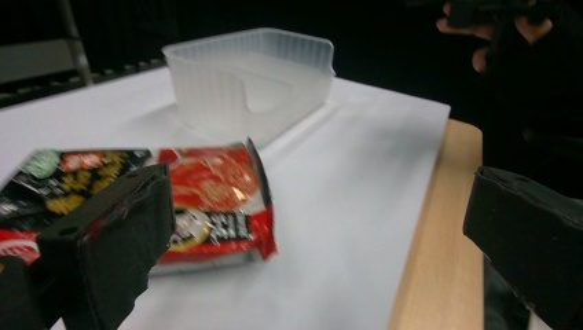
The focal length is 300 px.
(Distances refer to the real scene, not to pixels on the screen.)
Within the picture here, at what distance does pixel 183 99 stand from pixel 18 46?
1.618m

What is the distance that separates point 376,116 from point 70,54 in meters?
1.791

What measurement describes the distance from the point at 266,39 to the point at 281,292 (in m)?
0.422

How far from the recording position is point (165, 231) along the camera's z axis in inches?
3.26

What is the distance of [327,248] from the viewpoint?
0.243 meters

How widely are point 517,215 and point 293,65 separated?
421 mm

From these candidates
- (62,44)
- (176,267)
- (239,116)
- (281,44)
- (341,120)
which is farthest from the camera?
(62,44)

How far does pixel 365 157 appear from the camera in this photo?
0.366m

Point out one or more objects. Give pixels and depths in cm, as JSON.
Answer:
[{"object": "packet", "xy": [215, 195], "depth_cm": 23.2}]

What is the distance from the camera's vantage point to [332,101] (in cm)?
50.8

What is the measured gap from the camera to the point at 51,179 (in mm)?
245

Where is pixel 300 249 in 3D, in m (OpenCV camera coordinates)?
(0.007, 0.068, 0.240)

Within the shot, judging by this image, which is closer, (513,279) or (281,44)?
(513,279)

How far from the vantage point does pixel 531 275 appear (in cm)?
7.0

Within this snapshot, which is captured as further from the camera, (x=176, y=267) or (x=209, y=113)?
(x=209, y=113)

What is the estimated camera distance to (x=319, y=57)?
1.563 feet

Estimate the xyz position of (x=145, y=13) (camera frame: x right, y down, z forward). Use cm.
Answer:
(-111.8, -116.1, 225.8)

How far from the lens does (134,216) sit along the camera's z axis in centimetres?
6.8
